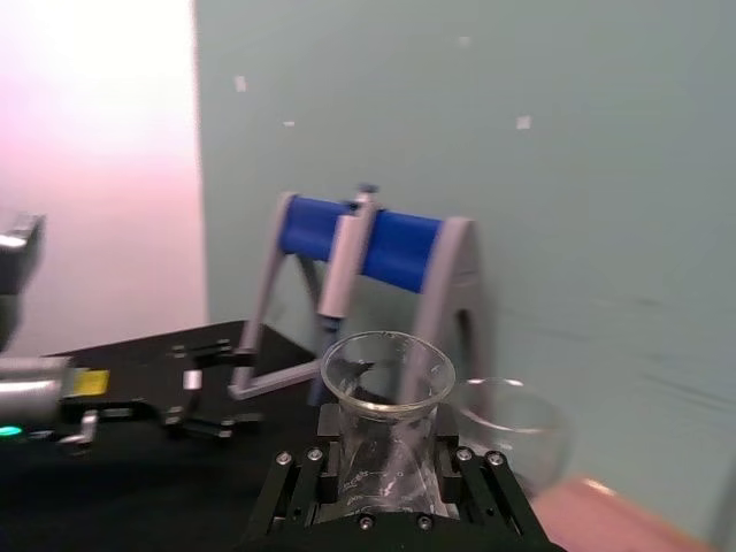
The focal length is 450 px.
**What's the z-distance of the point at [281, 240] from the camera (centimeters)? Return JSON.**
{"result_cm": 57.9}

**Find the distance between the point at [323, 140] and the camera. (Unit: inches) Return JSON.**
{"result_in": 26.5}

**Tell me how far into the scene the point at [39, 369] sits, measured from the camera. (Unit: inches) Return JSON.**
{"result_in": 13.4}

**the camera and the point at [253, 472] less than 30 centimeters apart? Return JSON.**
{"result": false}

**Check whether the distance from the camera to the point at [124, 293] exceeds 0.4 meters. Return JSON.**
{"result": true}

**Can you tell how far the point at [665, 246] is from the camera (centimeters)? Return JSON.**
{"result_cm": 34.4}

